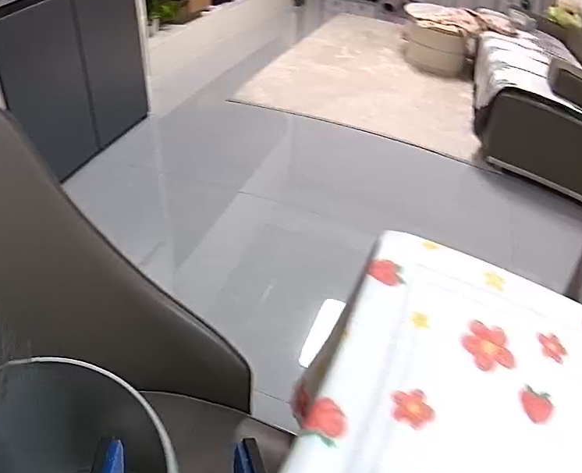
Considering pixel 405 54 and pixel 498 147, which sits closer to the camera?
pixel 498 147

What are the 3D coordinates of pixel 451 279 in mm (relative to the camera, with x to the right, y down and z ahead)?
(157, 36, 448)

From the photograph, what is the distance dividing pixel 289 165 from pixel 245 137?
31.3cm

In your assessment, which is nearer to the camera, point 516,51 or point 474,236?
point 474,236

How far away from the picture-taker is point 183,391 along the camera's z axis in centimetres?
63.0

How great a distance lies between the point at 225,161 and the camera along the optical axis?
2.069m

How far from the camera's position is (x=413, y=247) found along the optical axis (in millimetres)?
479

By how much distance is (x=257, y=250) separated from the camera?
1.629m

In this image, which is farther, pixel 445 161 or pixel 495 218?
pixel 445 161

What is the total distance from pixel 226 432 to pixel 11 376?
0.351 meters

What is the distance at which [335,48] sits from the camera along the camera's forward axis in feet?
11.467

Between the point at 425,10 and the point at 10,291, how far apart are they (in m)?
3.562

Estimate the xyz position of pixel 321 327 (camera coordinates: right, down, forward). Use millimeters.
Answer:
(94, 264, 1401)

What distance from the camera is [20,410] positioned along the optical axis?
35.6 cm

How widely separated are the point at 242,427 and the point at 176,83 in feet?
8.272

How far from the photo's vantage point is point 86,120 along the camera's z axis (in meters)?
1.884

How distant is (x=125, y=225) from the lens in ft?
5.518
